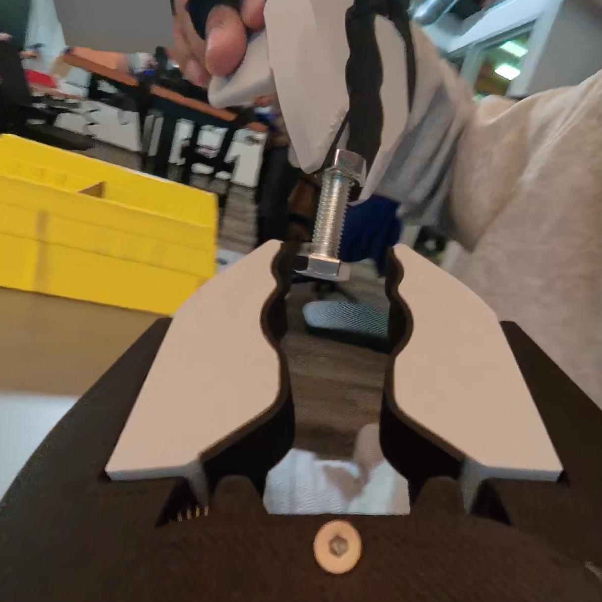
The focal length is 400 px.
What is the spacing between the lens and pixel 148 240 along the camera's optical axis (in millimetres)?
379

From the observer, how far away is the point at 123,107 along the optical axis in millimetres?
1766

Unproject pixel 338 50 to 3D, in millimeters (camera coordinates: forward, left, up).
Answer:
(123, -13, 82)

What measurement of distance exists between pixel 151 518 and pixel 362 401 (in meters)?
1.778

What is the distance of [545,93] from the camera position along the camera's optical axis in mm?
297

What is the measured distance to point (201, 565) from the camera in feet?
0.172

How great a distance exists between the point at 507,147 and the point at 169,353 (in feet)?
1.018

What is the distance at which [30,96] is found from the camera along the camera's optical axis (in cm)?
320.5

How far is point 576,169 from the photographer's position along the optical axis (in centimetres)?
24.5

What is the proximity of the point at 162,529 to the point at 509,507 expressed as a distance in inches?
1.89

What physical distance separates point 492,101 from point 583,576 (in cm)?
38.3

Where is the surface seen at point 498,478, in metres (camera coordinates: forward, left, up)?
(0.061, -0.031, -0.027)

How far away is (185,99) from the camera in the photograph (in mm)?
1541

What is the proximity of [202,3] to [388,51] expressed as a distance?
7.4 cm

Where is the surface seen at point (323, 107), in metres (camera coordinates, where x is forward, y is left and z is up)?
(0.119, -0.008, 0.060)

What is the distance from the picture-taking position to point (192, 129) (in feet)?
8.122

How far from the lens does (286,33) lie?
0.118 m
